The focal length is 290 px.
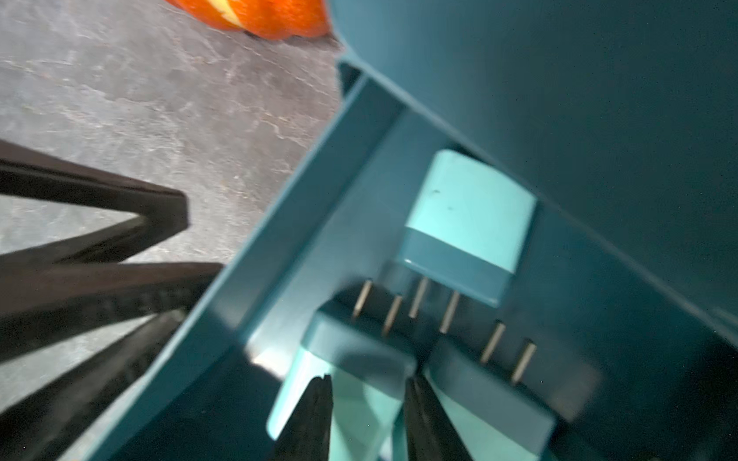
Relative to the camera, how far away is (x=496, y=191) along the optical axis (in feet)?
0.352

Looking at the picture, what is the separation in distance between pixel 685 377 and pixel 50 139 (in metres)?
0.407

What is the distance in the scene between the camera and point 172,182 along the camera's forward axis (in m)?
0.218

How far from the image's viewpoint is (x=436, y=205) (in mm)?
107

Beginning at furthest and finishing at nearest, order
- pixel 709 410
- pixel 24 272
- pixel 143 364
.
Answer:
pixel 709 410, pixel 143 364, pixel 24 272

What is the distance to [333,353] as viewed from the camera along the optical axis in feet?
0.338

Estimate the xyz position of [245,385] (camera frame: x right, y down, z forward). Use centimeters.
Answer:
(-5.3, 6.2, 12.8)

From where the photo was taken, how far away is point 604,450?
4.78 inches

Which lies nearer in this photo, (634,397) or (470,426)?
(470,426)

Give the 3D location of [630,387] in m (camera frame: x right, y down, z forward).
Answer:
(0.107, 0.060, 0.123)

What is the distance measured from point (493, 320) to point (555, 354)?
1.13 inches

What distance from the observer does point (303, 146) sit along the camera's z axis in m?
0.222

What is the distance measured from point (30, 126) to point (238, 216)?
17.9 cm

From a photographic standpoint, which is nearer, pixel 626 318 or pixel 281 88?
pixel 626 318

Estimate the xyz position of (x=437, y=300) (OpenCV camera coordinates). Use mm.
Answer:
(30, 28, 128)

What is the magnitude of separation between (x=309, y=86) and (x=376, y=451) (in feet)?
0.728

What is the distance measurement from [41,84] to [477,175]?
1.100 feet

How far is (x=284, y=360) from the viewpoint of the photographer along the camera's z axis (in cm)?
12.9

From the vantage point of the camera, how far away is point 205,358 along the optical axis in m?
0.104

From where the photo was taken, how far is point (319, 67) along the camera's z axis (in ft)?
0.754

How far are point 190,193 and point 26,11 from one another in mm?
209

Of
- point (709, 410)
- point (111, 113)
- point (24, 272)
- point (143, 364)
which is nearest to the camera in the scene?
point (24, 272)

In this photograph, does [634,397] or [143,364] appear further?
[634,397]
